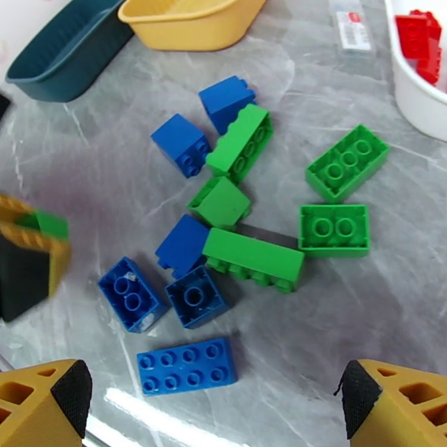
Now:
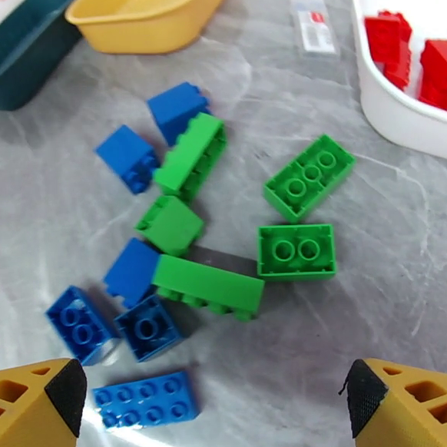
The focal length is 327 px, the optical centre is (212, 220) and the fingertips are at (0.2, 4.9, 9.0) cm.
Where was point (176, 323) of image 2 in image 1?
[221, 293]
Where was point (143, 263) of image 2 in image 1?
[193, 236]
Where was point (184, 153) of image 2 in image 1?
[233, 139]
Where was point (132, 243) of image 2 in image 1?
[184, 219]
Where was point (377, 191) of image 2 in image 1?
[410, 178]
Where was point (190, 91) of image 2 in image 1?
[239, 84]
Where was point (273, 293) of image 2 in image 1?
[312, 268]
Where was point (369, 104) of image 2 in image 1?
[402, 98]
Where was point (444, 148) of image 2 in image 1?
out of view
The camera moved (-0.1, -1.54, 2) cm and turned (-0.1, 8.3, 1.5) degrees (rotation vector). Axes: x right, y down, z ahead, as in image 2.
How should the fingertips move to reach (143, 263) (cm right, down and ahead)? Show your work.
Same point in image 1: (193, 236)
Lens distortion: small
Corrected for the turn = (193, 236) rotated by (0.1, -8.3, -1.5) degrees = (145, 237)
Disparity in y = 237 - 263 = -26 px
Pixels from centre = 237 - 220 = 17 px
Depth = (focal length * move down - pixels from centre * move ahead) / disparity = (327 * (-1.54) - 17 * 2) / (-26) = (-503.58 - 34) / (-26) = -537.58 / (-26) = 20.7 cm
Right of the camera ~ -4.5 cm
Down from the camera ~ 2.8 cm
Offset = (right, down, depth) - fingertips = (-4.5, 2.8, 20.7) - (0.2, 4.9, 9.0) = (-4.7, -2.1, 11.7) cm
Between the fingers? no
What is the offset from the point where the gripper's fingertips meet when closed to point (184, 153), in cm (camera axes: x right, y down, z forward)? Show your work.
Same point in image 1: (233, 139)
Lens distortion: small
Corrected for the turn = (233, 139) rotated by (0.1, -8.3, -1.5) degrees = (183, 138)
Disparity in y = 138 - 153 = -15 px
Pixels from centre = 138 - 220 = -82 px
Depth = (focal length * move down - pixels from centre * move ahead) / disparity = (327 * (-1.54) - (-82) * 2) / (-15) = (-503.58 - (-164)) / (-15) = -339.58 / (-15) = 22.6 cm
Right of the camera ~ -2.0 cm
Down from the camera ~ -4.8 cm
Offset = (right, down, depth) - fingertips = (-2.0, -4.8, 22.6) - (0.2, 4.9, 9.0) = (-2.2, -9.7, 13.6) cm
Between the fingers? no
